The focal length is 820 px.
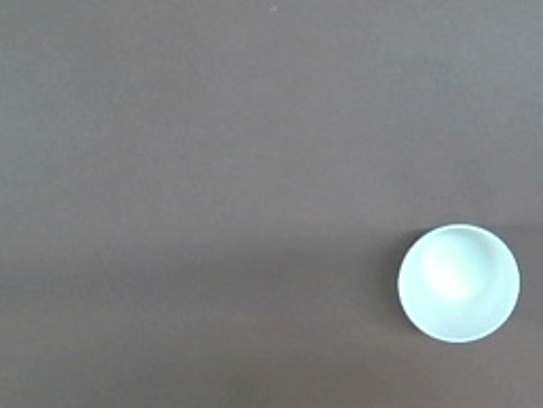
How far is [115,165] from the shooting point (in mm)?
632

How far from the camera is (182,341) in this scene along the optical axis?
632 millimetres

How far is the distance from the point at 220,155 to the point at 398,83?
0.456 ft

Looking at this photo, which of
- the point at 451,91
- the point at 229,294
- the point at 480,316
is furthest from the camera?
the point at 229,294

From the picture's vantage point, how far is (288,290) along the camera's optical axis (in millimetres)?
612

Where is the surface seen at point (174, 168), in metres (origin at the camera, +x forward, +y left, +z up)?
(0.623, 0.068, 0.025)

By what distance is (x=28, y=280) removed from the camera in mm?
653

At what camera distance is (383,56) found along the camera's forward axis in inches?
23.04

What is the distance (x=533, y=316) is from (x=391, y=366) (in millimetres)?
112

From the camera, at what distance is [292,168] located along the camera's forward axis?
1.985 ft

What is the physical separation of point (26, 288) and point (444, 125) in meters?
0.337

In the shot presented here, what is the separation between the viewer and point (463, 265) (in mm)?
559

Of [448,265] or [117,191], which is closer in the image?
[448,265]

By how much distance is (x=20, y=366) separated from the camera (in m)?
0.660

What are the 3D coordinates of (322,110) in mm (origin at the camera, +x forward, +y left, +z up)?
(598, -38, 66)

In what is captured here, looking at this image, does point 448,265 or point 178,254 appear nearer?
point 448,265

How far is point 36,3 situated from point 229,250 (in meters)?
0.223

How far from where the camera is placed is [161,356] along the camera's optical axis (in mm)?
636

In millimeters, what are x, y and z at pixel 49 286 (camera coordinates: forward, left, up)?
(650, 164, -63)

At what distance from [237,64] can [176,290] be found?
0.566 feet

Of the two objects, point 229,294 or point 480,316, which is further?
point 229,294

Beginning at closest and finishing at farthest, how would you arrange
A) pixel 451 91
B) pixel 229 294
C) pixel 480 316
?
pixel 480 316, pixel 451 91, pixel 229 294

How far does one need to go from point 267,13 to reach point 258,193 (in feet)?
0.419
